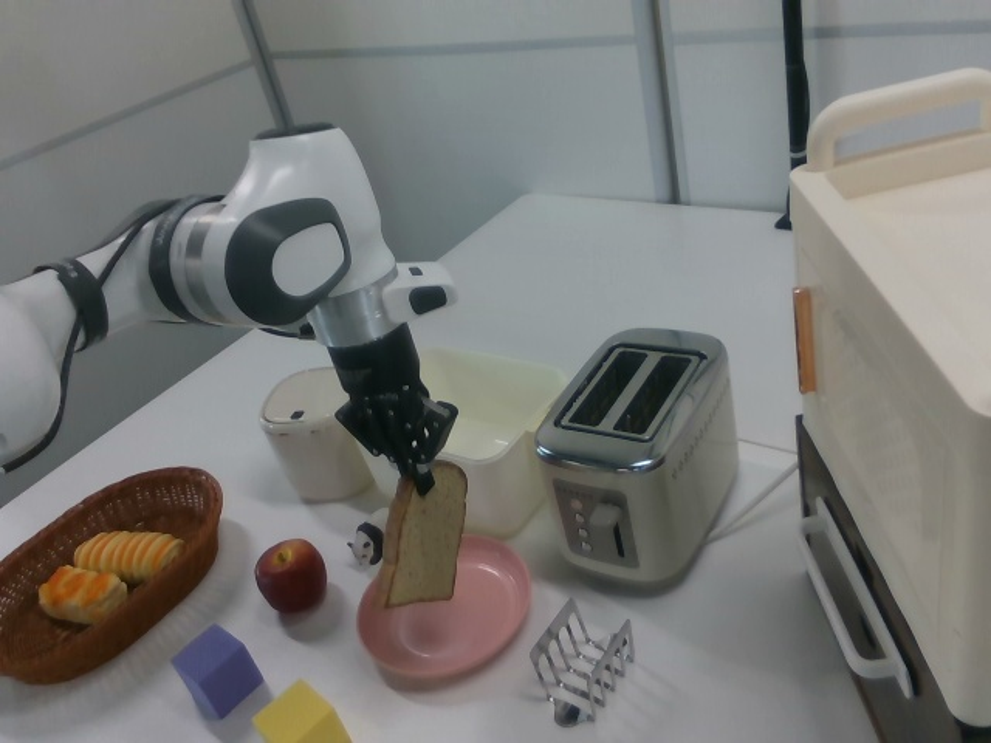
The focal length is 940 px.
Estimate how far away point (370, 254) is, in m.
0.776
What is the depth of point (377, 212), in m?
0.781
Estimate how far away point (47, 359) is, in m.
0.551
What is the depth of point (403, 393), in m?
0.839
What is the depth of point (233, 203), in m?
0.702
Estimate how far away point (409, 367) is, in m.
0.831
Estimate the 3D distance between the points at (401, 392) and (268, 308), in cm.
18.2
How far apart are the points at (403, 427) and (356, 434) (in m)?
0.065
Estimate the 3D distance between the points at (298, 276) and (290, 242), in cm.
2.6
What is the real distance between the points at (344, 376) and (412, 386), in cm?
6.0
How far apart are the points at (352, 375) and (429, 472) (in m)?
0.137
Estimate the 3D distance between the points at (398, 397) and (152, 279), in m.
0.234
